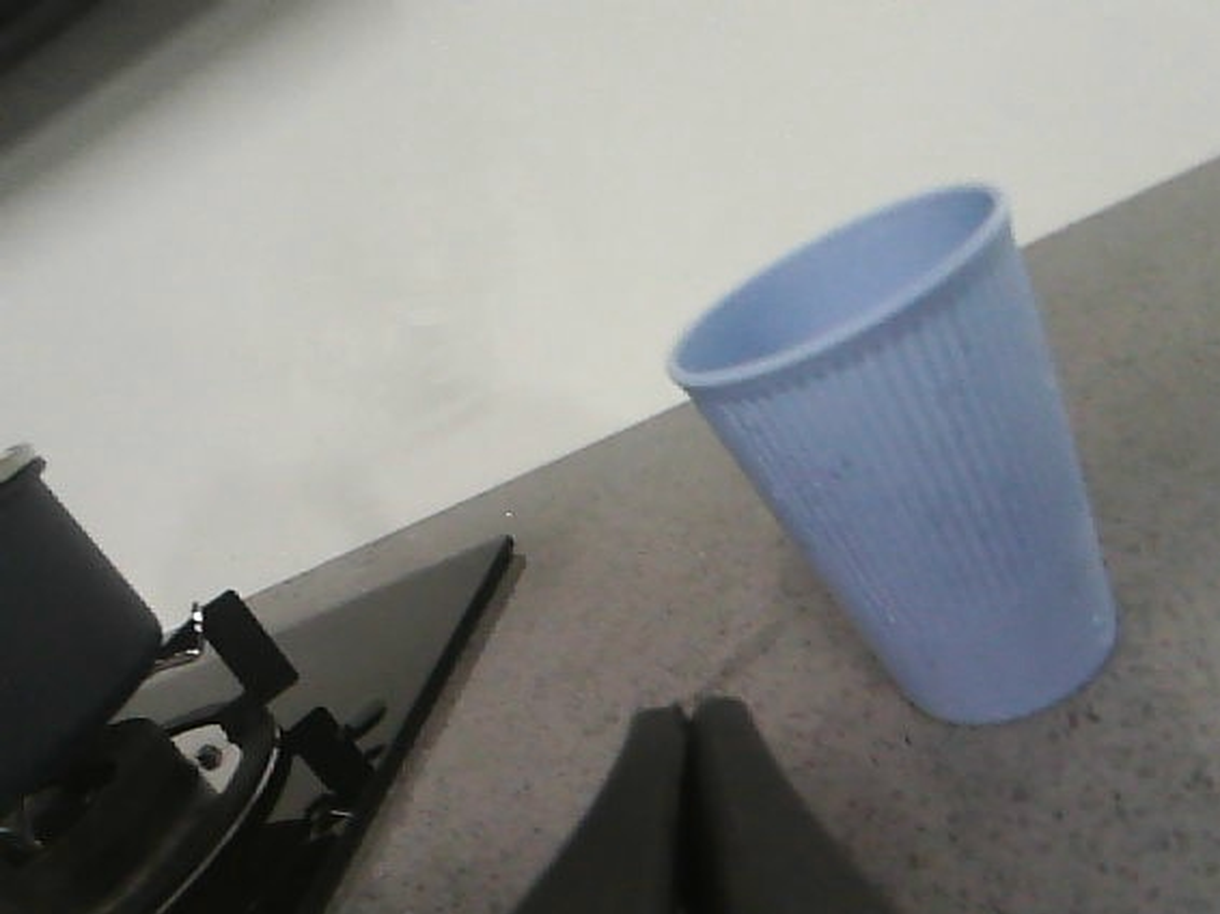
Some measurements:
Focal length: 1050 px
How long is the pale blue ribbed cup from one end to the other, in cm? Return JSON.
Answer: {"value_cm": 12.4}
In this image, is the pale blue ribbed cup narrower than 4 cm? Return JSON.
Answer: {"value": false}
